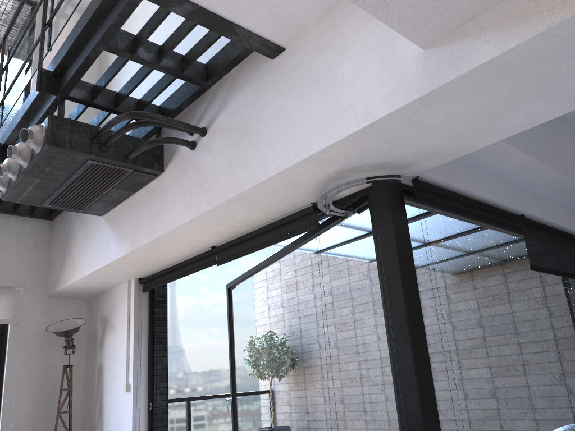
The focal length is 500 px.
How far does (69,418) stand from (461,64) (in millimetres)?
4258

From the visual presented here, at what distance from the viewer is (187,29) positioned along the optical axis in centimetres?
250

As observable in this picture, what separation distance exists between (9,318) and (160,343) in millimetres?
1401

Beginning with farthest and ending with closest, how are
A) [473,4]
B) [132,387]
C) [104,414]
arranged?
[104,414]
[132,387]
[473,4]

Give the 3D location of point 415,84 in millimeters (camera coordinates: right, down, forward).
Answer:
(468, -506, 1816)

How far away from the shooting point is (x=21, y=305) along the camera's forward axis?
14.7ft

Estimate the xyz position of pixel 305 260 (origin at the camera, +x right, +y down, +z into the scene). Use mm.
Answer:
(117, 245, 3294)

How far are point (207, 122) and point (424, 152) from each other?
1296 mm

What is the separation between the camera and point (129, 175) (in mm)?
3217

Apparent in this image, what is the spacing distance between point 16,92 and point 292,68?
218cm

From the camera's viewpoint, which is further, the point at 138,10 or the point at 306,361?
the point at 306,361

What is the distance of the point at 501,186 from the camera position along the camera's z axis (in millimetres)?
3118

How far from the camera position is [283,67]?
2.43 meters

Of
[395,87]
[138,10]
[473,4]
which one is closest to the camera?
[473,4]

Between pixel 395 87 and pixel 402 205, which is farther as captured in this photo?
pixel 402 205

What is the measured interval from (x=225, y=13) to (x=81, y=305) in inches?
142

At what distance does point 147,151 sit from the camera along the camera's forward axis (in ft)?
10.5

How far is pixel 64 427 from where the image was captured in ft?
14.0

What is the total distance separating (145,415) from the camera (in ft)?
13.0

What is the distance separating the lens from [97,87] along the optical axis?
2954mm

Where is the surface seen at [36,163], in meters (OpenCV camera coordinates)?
(-1.50, -0.36, 2.97)

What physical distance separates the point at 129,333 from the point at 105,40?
2505 mm

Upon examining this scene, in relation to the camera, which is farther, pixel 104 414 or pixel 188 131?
pixel 104 414
